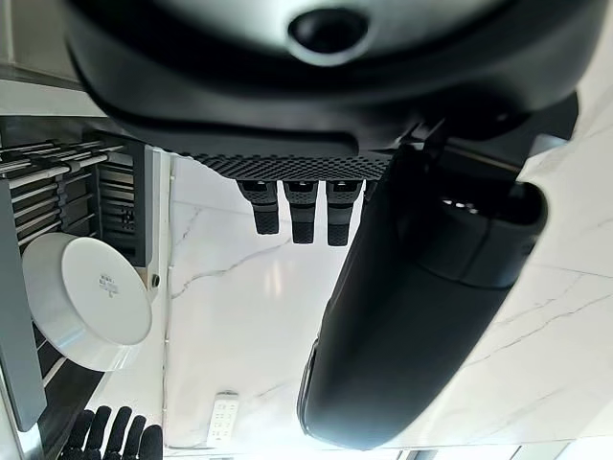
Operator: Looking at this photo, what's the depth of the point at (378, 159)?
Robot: 7.9 centimetres
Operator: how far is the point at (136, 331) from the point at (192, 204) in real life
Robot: 32.4 centimetres
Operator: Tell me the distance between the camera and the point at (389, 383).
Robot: 7.3 centimetres
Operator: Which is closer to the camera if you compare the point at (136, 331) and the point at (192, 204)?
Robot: The point at (136, 331)
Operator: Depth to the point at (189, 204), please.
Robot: 62.7 centimetres
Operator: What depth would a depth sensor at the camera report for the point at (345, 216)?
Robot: 17.2 centimetres
